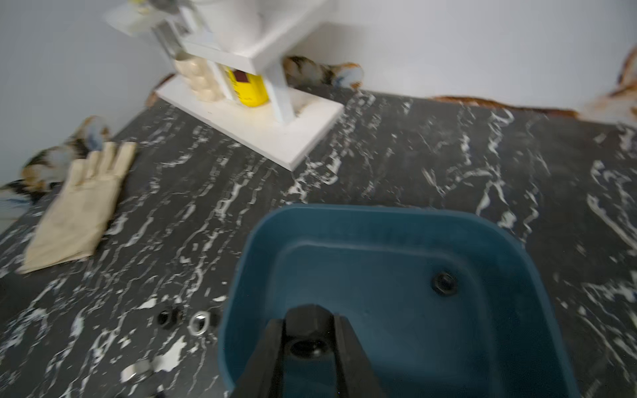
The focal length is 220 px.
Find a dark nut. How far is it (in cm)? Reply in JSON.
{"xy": [305, 347], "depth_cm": 10.1}
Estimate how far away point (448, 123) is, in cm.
34.6
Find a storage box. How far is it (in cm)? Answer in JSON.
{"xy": [379, 224], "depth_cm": 23.4}
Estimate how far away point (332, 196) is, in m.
0.319
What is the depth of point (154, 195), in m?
0.390
